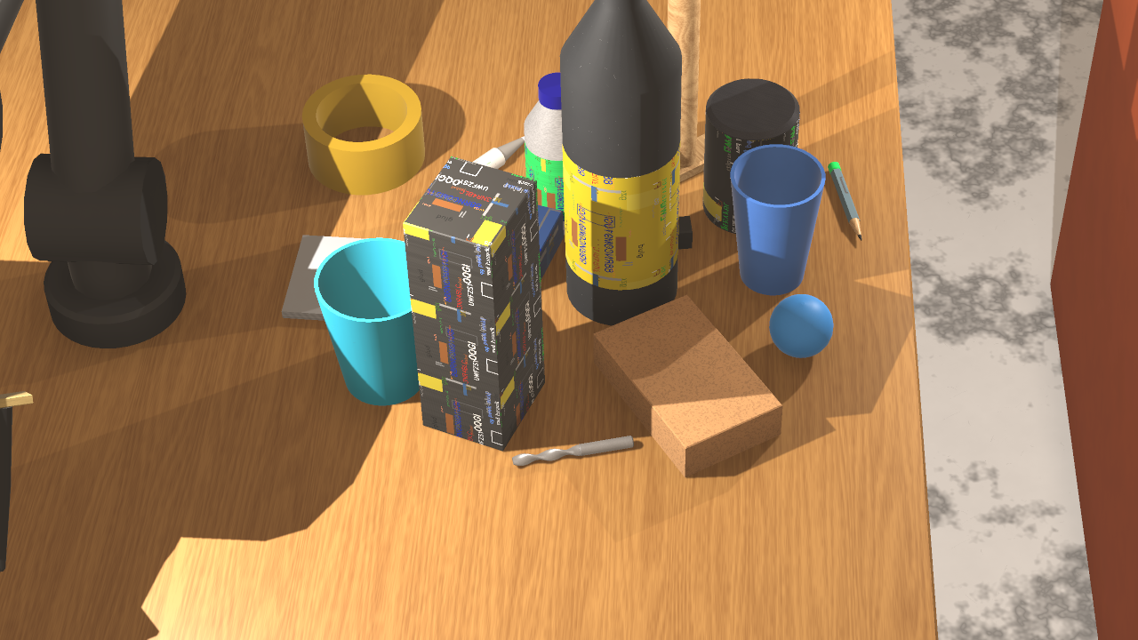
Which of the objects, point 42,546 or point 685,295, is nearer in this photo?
point 42,546

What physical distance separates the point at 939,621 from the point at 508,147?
76.9 centimetres

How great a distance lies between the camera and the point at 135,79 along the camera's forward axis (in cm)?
196.4

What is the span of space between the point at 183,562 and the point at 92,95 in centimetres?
34.7

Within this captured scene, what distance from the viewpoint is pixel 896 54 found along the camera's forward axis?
296.2 centimetres

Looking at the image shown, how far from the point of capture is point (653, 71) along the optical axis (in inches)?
61.96

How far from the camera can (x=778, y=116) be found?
174.2 cm

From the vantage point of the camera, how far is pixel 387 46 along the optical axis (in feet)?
6.526

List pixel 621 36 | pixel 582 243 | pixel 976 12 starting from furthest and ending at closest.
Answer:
pixel 976 12, pixel 582 243, pixel 621 36

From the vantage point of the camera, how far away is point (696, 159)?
1856mm

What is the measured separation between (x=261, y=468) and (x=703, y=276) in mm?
387

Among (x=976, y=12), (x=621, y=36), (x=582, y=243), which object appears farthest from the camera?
(x=976, y=12)

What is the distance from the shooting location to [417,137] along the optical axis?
6.065 feet

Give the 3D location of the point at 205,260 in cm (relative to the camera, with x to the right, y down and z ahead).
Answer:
(-29.3, -4.8, 180.0)

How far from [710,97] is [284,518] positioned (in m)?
0.477

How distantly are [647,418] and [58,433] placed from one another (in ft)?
1.451

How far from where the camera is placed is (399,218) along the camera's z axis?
183.1 cm

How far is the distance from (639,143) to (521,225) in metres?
0.120

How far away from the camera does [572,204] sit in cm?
167.4

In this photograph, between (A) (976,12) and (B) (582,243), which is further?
(A) (976,12)

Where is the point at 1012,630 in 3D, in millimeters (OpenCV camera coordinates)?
(457, 321, 2299)

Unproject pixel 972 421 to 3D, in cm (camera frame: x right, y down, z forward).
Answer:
(45.3, 11.4, 250.2)

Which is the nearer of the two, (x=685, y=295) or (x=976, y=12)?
(x=685, y=295)
